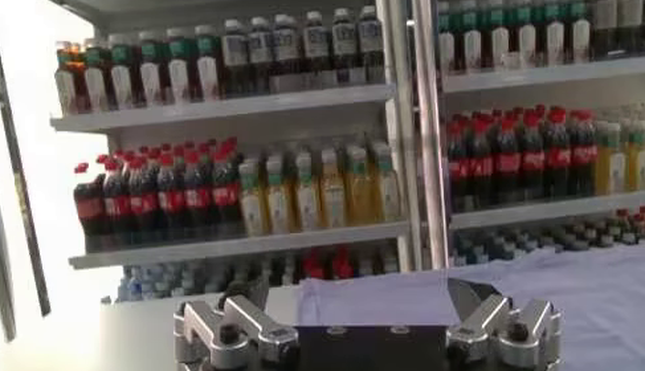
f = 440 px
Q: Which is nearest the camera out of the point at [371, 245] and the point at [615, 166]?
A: point at [615, 166]
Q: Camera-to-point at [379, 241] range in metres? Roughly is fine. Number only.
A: 1.4
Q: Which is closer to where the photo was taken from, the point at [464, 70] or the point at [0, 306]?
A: point at [464, 70]
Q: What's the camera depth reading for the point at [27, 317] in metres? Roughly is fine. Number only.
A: 1.9
